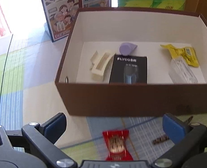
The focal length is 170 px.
1. is the brown box at 147,97 closer than 20 cm to the camera
Reply YES or NO.
NO
2. How far does the camera sit from the spot at 22,4, in cm? Tell me briefly.
The spot at 22,4 sits about 124.2 cm away.
3. Does the camera see the spot at 143,115 from a shorter distance than the spot at 23,15? Reply YES or NO.
YES
4. How far does the camera sit from the spot at 200,86, in cm? Tell me briefly.
Estimated at 24.8 cm.
5. Is the spot at 11,25 less than 200 cm out from the lens? Reply YES or NO.
YES
6. I'm trying to figure out if the spot at 201,97 or the spot at 124,112 is closer to the camera. Which? Tell me briefly.
The spot at 201,97 is the nearer one.
